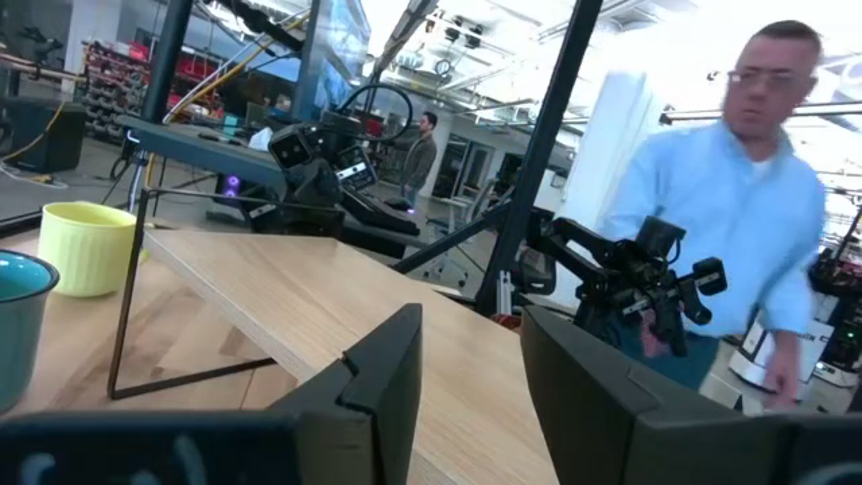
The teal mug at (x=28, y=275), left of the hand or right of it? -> Left.
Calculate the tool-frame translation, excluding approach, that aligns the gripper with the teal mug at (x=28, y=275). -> Left: 32.2 centimetres / down: 7.8 centimetres.
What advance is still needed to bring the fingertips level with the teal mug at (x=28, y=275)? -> 20.6 centimetres.
